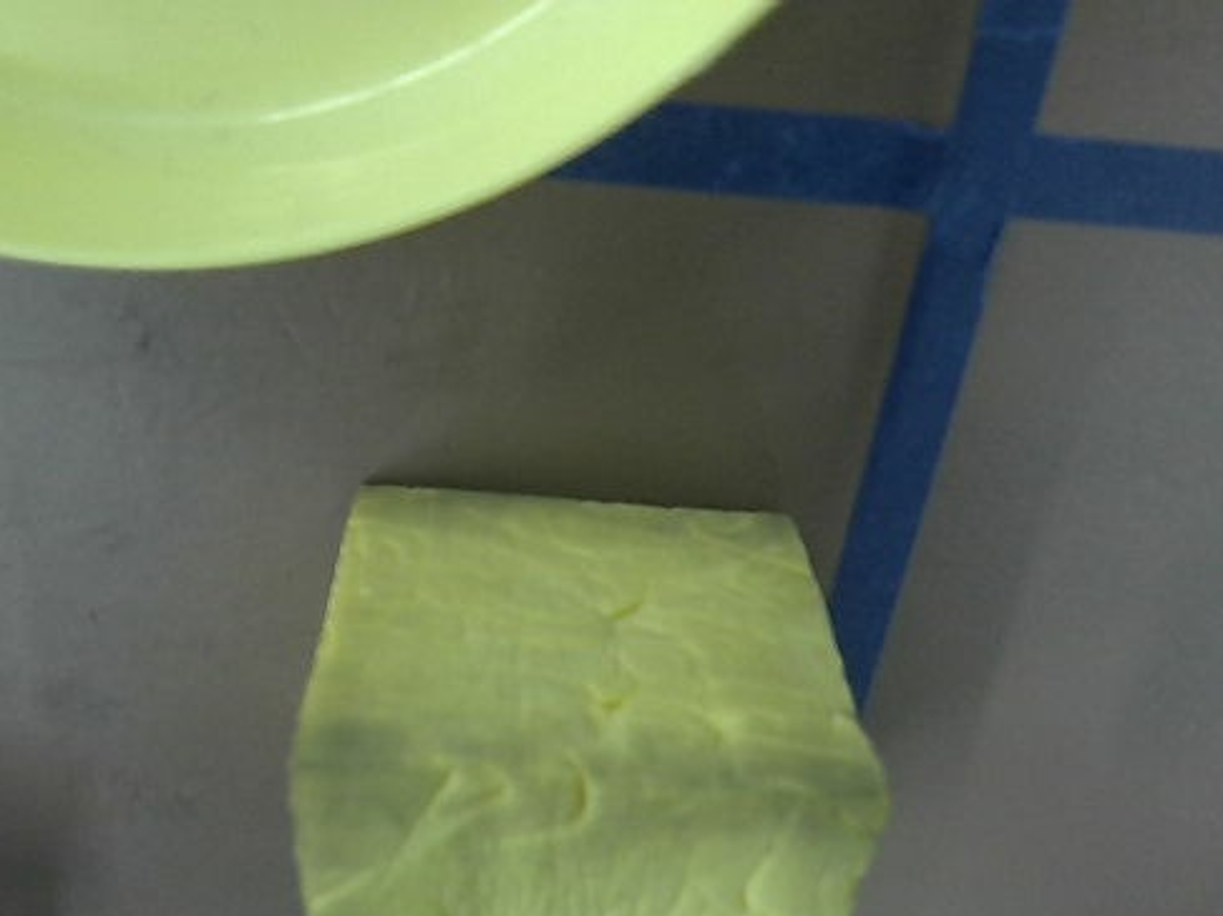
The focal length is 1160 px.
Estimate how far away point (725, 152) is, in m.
0.141
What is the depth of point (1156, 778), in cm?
19.4
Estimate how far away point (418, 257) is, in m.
0.147
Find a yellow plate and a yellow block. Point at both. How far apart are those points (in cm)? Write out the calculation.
Yellow plate: at (222, 104), depth ≈ 12.9 cm
Yellow block: at (585, 859), depth ≈ 12.2 cm
Difference in the image plane ≈ 9.1 cm
Depth difference = 12.9 - 12.2 = 0.7 cm
Distance = √(difference in the image plane² + depth difference²) = √(9.1² + 0.7²) = 9.1 cm
